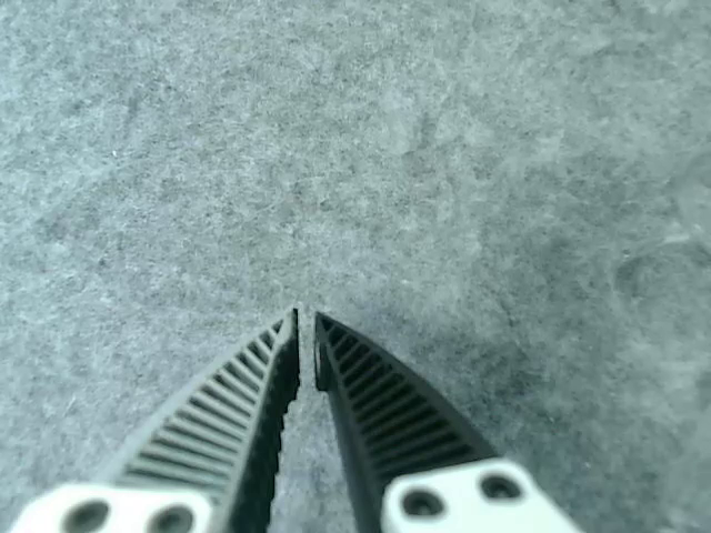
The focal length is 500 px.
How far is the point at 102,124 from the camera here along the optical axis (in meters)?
0.166

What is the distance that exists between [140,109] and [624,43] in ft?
0.535

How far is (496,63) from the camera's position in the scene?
167 millimetres

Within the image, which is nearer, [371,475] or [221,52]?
[371,475]

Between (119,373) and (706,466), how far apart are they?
167 millimetres

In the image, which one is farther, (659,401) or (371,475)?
(659,401)

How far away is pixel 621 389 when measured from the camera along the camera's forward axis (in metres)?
0.142

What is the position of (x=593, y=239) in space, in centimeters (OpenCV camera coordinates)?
(7.2, -1.0, 15.2)

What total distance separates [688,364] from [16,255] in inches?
8.01

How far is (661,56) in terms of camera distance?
0.548 ft

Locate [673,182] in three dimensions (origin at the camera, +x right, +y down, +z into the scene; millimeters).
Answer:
(99, -28, 156)

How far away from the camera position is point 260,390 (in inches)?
4.02

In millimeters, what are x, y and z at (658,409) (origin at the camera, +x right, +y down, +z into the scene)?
(85, 38, 141)

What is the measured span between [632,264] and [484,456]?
0.317 ft

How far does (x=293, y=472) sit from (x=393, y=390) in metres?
0.053

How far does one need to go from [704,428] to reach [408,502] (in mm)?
112

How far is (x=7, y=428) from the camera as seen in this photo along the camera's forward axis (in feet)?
0.473

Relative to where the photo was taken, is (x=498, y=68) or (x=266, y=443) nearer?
(x=266, y=443)

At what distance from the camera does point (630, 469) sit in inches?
5.40

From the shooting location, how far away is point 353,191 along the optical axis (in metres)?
0.158

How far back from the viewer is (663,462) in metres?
0.137
